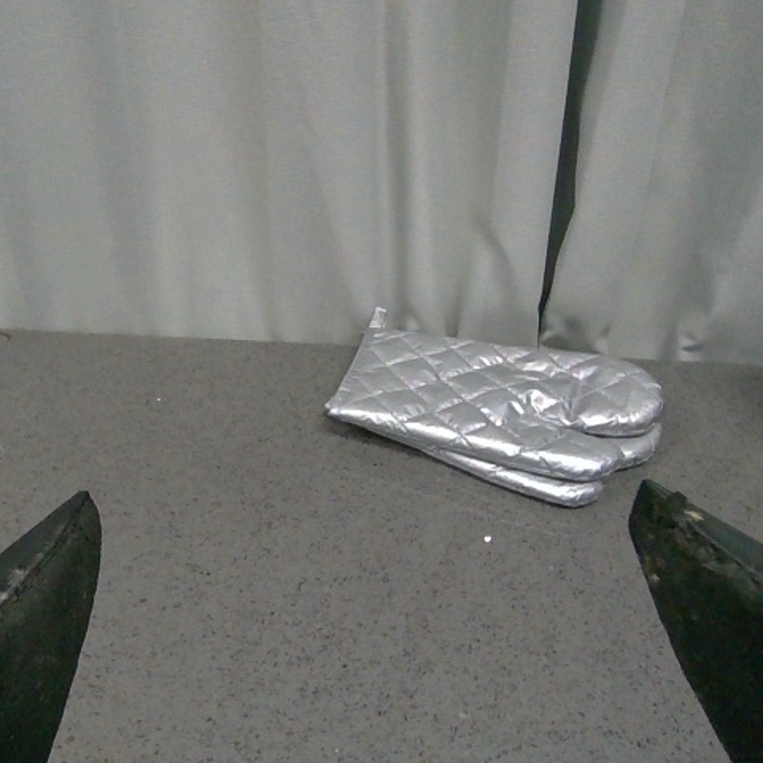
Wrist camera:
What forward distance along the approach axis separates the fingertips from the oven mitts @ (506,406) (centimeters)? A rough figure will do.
36 centimeters.
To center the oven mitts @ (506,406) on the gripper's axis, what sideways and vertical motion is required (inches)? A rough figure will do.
6 inches right / 8 inches down.
